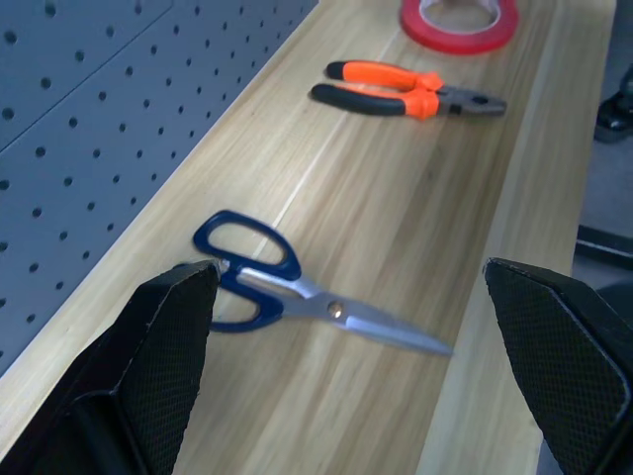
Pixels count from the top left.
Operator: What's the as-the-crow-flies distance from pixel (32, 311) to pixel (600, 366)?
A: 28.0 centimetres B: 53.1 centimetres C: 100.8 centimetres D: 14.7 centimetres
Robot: A
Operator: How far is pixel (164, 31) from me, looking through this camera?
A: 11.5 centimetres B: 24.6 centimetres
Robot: B
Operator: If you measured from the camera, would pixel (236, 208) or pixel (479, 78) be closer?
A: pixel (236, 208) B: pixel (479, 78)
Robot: A
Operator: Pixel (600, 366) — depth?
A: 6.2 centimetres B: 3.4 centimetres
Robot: A
